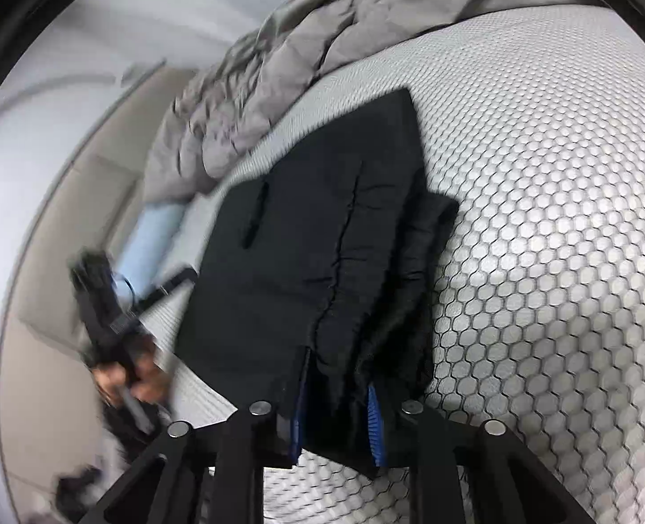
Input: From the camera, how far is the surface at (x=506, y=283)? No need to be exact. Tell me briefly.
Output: The camera is separated from the surface at (x=506, y=283) by 11 cm.
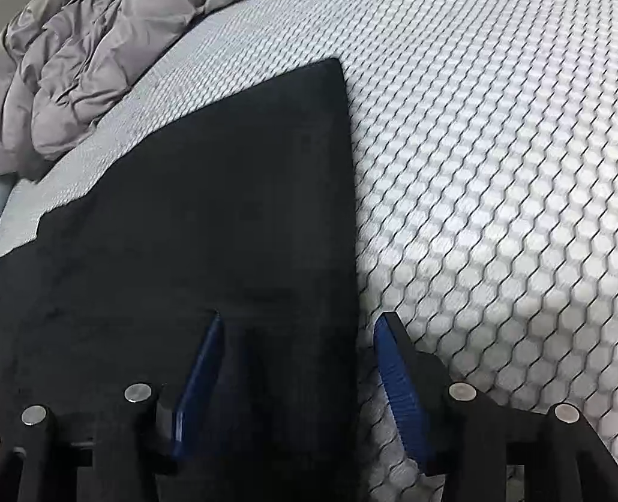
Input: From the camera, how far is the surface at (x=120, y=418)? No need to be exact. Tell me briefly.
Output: The camera is separated from the surface at (x=120, y=418) by 7 cm.
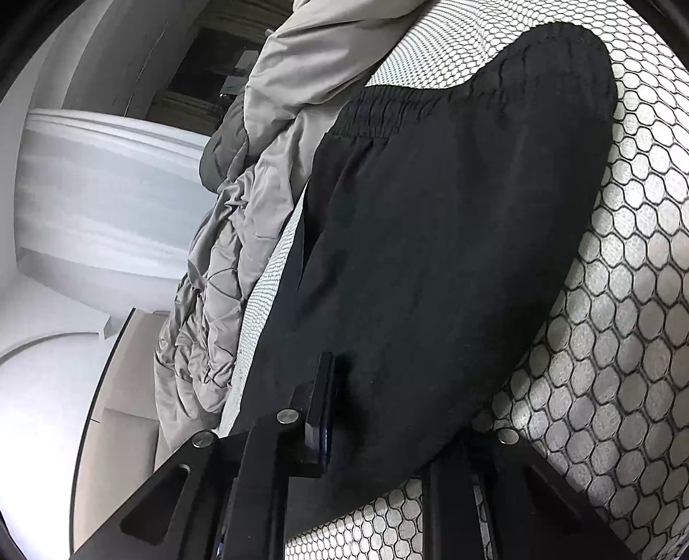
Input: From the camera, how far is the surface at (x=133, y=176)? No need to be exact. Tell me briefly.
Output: The camera is separated from the surface at (x=133, y=176) by 152 cm.
